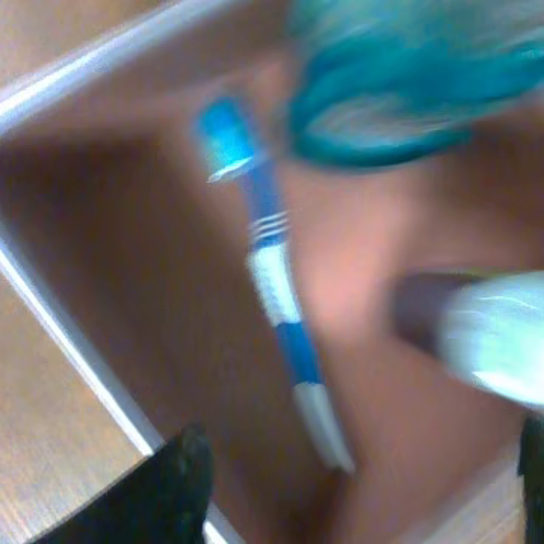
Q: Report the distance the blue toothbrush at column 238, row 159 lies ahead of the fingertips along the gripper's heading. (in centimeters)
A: 16.5 cm.
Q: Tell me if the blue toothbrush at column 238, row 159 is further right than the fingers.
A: No.
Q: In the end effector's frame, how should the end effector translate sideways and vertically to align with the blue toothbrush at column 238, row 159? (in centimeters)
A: 5.3 cm to the left, 2.2 cm up.
